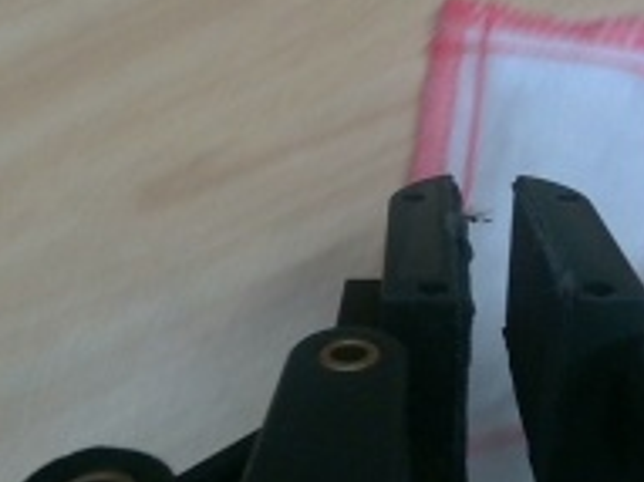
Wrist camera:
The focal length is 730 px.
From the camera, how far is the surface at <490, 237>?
12.4 cm

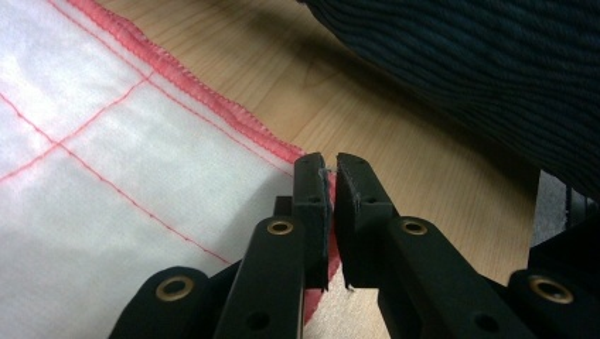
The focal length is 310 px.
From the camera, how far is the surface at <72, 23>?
12.1 cm

